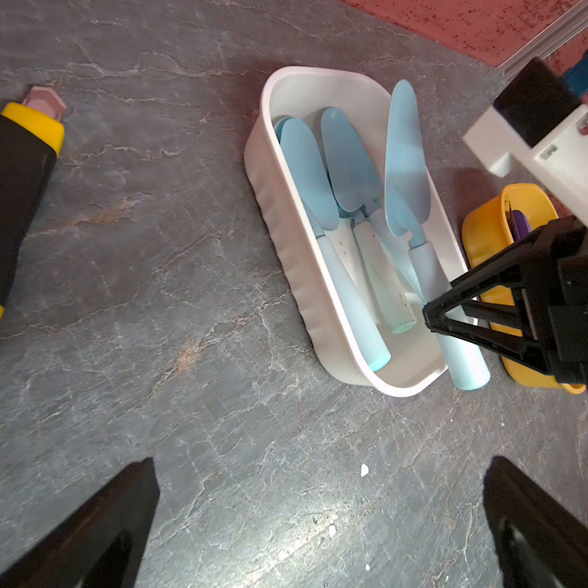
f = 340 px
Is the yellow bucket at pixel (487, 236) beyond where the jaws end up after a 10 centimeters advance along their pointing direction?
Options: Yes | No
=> Yes
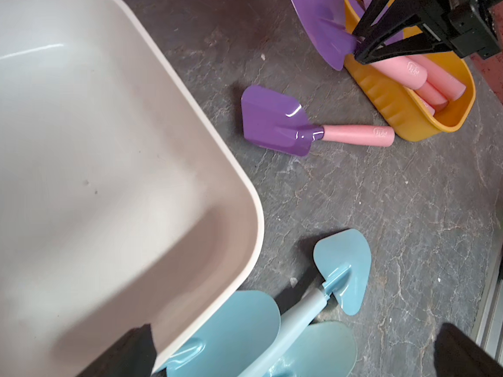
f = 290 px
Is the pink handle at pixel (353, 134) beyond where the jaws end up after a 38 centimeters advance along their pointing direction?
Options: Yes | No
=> No
